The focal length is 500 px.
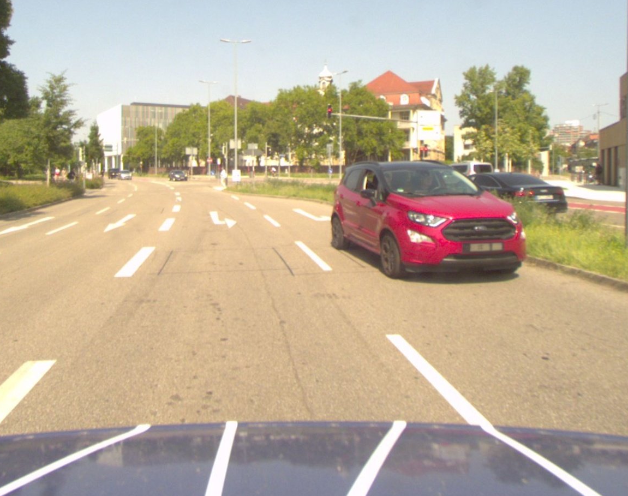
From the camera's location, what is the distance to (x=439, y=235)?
266 inches

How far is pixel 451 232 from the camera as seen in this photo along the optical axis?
675 cm

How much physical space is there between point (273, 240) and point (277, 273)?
11.7 feet

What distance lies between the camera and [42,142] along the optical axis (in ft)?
77.6

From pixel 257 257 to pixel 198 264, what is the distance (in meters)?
1.22

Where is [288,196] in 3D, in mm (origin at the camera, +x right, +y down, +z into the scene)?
(-1431, -2508, 24178)

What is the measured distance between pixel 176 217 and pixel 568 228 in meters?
11.6

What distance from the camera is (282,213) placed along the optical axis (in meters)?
17.9

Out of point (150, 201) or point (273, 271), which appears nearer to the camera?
point (273, 271)

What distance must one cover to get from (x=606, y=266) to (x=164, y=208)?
17123mm

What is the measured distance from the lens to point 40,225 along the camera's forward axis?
1467 cm

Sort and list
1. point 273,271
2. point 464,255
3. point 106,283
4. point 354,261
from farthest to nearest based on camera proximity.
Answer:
point 354,261 → point 273,271 → point 106,283 → point 464,255

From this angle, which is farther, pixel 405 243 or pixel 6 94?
pixel 6 94

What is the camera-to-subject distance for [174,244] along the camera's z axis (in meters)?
11.1

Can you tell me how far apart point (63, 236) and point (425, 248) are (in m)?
9.79

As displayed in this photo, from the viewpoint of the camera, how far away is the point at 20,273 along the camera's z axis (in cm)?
799

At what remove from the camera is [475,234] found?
6.74 meters

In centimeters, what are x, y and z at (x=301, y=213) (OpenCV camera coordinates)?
(-56, -124, 1764)

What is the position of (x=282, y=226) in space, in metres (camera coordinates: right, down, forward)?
(-0.98, -0.61, 14.02)

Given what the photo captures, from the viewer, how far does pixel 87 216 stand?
17.6 metres

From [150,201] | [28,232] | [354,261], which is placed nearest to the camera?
[354,261]

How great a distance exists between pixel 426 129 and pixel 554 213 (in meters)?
30.3

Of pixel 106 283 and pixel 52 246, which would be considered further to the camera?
pixel 52 246
